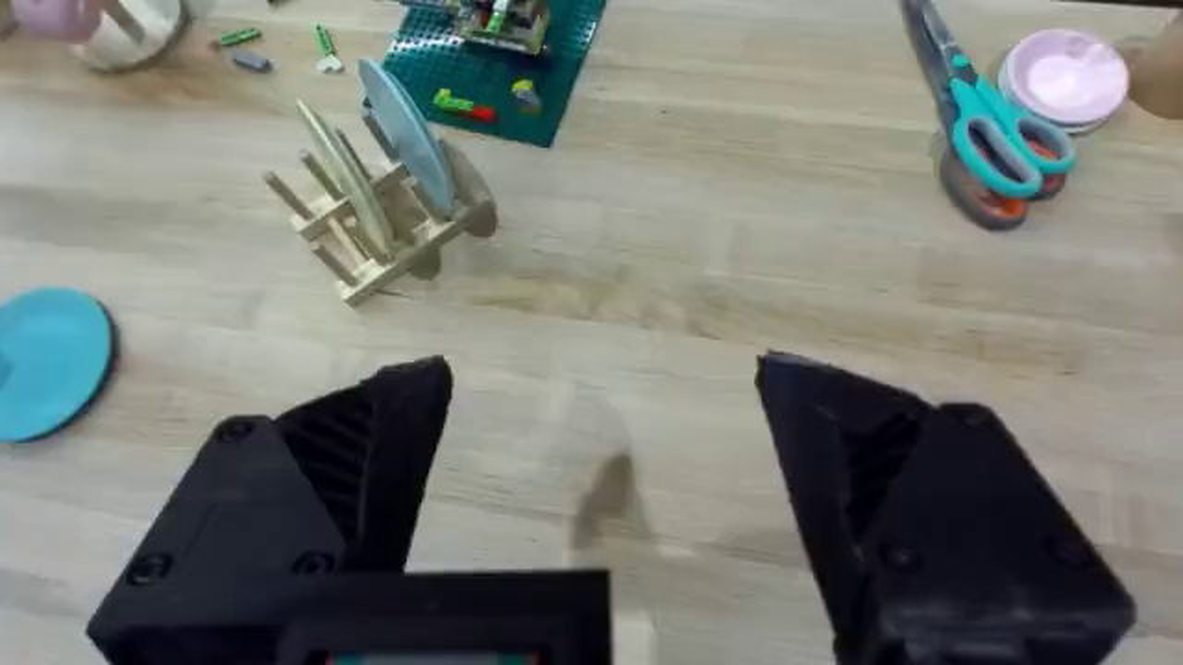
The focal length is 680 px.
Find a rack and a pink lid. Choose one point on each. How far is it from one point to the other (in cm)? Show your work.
Rack: at (370, 233), depth ≈ 44.2 cm
Pink lid: at (1063, 78), depth ≈ 48.6 cm
Offset across the image ≈ 49.8 cm
Depth offset = 48.6 − 44.2 = 4.4 cm
Total distance = √(offset across the image² + depth offset²) = √(49.8² + 4.4²) = 50.0 cm
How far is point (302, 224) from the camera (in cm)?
49.7
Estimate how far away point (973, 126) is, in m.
0.47
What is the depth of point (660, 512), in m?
0.42
